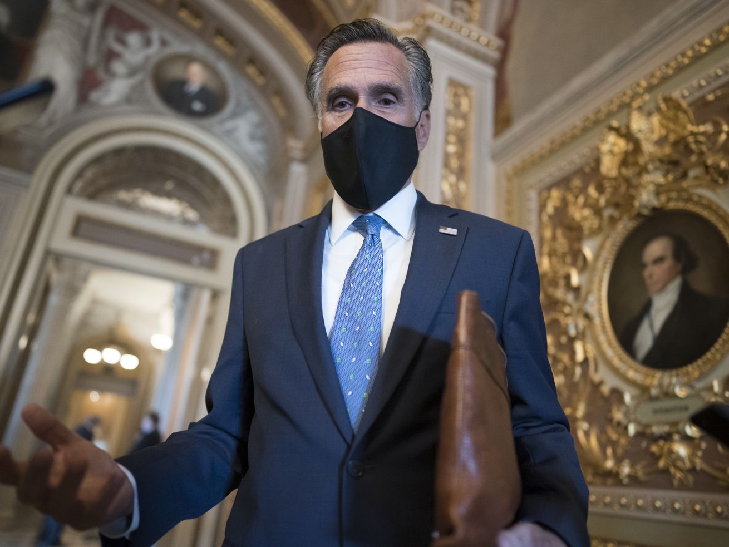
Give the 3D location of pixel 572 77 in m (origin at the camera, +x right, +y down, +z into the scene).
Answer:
(1.44, -1.36, 3.87)

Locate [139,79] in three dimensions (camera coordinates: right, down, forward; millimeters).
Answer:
(-3286, -2827, 8156)

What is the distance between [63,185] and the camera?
749cm

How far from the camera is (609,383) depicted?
121 inches

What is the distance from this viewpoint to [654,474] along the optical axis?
272 centimetres

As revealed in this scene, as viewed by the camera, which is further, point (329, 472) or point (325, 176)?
point (325, 176)

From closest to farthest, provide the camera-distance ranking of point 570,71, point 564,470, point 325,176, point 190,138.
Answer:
1. point 564,470
2. point 570,71
3. point 325,176
4. point 190,138

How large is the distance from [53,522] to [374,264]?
7.20m

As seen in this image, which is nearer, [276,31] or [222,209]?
[276,31]

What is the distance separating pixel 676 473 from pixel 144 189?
8.96 metres

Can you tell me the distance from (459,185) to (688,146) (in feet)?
5.66

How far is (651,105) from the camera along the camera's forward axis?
3.16 m

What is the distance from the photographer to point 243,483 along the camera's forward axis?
3.72 ft

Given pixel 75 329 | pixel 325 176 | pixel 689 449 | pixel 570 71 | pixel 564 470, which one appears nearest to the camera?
pixel 564 470

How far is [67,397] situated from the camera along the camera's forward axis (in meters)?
16.5

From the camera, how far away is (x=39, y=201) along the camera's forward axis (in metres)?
7.27

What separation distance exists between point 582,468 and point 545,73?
9.14 feet

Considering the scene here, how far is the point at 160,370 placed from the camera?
17141 mm

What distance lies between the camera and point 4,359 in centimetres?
674

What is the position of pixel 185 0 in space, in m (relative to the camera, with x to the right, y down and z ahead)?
(-2.41, -3.69, 7.54)

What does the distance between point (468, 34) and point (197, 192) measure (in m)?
5.88

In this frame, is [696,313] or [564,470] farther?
[696,313]

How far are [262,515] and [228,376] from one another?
1.21ft
